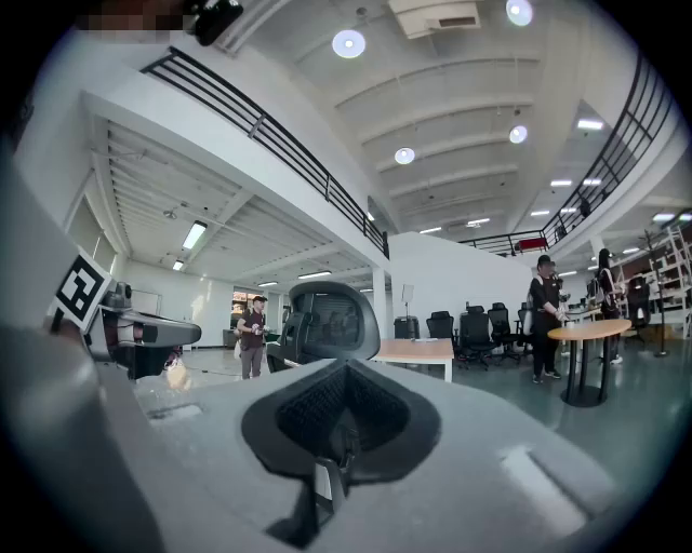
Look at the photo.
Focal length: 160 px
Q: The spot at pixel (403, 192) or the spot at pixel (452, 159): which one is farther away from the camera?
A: the spot at pixel (403, 192)
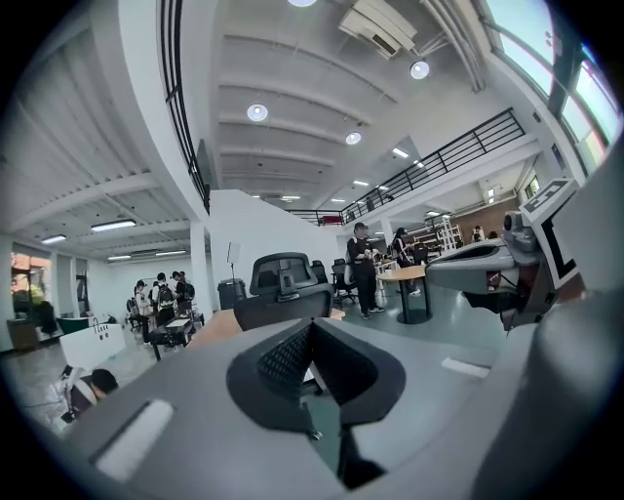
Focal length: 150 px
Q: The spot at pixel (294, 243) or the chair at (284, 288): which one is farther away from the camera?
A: the spot at pixel (294, 243)
